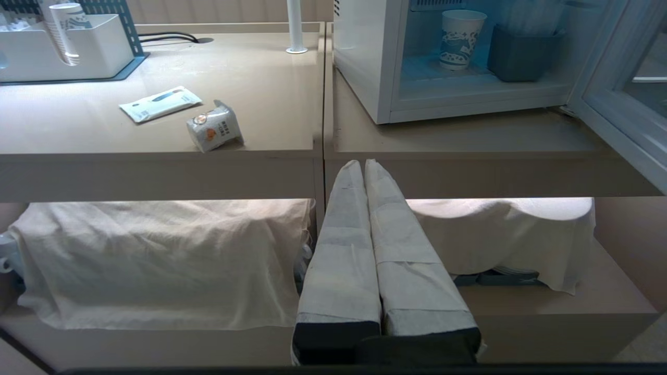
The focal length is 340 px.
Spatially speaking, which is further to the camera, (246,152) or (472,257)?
(472,257)

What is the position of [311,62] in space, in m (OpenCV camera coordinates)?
(-0.052, -0.315, 0.826)

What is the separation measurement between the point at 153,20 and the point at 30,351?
1001mm

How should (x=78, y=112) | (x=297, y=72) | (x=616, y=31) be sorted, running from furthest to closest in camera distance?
(x=297, y=72), (x=78, y=112), (x=616, y=31)

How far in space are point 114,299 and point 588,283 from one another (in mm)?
1259

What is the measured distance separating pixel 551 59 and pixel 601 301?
67.9cm

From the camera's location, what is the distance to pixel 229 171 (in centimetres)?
53.8

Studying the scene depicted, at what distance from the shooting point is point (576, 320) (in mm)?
882

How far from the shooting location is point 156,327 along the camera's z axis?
0.85 m

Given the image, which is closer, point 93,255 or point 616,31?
point 616,31

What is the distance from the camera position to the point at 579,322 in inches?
34.86

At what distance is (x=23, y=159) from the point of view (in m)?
0.52

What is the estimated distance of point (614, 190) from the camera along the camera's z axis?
0.58 m

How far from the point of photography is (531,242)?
794 mm

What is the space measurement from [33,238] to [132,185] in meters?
0.49

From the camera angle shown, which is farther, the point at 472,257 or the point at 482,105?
the point at 472,257

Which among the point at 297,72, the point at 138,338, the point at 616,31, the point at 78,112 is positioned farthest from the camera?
the point at 138,338

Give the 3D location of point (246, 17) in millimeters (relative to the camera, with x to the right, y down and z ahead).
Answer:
(-265, -535, 1039)

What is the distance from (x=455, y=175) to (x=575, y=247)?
478 mm

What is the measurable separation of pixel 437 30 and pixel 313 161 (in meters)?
0.37

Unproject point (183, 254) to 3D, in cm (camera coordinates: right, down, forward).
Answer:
(-36.1, 15.1, 81.7)

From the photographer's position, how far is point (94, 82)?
2.413ft

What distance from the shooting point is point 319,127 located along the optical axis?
51.4 centimetres
